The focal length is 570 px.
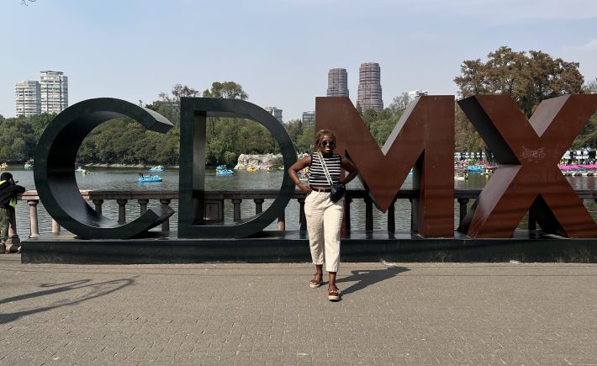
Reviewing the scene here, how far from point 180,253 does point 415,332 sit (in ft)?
13.5

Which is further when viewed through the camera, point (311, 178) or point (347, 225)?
point (347, 225)

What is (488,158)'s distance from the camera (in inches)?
2906

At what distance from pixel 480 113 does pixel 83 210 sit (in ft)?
20.0

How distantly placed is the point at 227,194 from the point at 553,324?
5.76m

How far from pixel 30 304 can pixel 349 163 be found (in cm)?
380

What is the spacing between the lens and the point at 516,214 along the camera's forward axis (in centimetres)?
820

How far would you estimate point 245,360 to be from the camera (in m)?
4.32

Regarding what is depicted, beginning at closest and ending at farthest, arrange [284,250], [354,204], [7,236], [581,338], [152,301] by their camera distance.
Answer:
[581,338] → [152,301] → [284,250] → [7,236] → [354,204]

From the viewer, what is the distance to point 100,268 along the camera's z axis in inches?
305

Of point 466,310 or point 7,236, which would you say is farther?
point 7,236

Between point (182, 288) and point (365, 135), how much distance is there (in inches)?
135

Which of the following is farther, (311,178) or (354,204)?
(354,204)

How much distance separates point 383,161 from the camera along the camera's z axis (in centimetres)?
830

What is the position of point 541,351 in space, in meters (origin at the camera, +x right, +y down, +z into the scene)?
(1.92, 1.33, 4.52)

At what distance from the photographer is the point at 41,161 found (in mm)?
8203

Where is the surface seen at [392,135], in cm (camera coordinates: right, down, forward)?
(141, -72, 862)

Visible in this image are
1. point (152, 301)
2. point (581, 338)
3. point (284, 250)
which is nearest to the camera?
point (581, 338)

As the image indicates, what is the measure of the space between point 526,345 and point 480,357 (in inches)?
20.8

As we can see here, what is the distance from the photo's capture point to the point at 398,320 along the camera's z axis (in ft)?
17.4

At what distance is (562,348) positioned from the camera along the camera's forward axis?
15.0ft

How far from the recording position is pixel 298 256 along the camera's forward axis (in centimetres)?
804

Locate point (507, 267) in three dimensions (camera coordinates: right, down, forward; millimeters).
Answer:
(2842, 1144, 7789)
